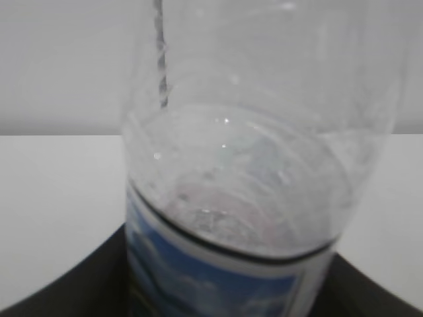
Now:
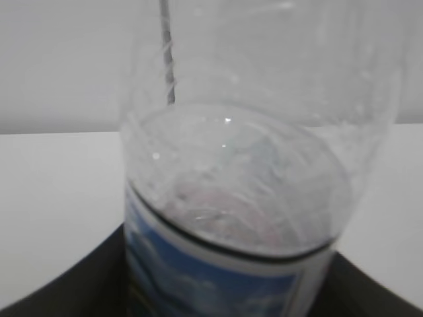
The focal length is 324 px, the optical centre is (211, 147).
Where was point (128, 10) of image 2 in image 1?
[121, 20]
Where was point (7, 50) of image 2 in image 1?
[3, 55]
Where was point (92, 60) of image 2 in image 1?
[86, 66]
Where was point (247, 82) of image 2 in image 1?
[235, 88]
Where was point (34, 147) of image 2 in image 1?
[29, 149]
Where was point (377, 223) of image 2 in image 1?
[346, 231]
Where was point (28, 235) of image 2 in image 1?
[23, 237]
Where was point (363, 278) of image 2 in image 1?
on the gripper
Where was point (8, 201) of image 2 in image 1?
[4, 202]
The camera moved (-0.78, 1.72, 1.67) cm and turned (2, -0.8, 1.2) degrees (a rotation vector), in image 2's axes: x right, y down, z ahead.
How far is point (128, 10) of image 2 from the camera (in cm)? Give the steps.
Match in image 1: (121, 20)
Lens distortion: small
With the camera's turn undone = (121, 20) rotated by (-2, 0.8, -1.2) degrees = (124, 35)
Shift in y = 35 − 10 = 25 px
Pixels from centre = 35 − 147 = -112 px
Depth = (focal length × move down − pixels from centre × move ahead) ÷ shift = (324 × 1.72 − (-112) × 1.67) ÷ 25 = (557.28 − (-187.04)) ÷ 25 = 744.32 ÷ 25 = 29.8 cm
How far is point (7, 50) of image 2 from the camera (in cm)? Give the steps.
Match in image 1: (3, 55)
Lens distortion: small
With the camera's turn undone = (3, 55) rotated by (-2, 0.8, -1.2) degrees = (9, 72)
Shift in y = 72 − 50 = 22 px
Pixels from centre = 72 − 147 = -75 px
Depth = (focal length × move down − pixels from centre × move ahead) ÷ shift = (324 × 1.72 − (-75) × 1.67) ÷ 22 = (557.28 − (-125.25)) ÷ 22 = 682.53 ÷ 22 = 31.0 cm
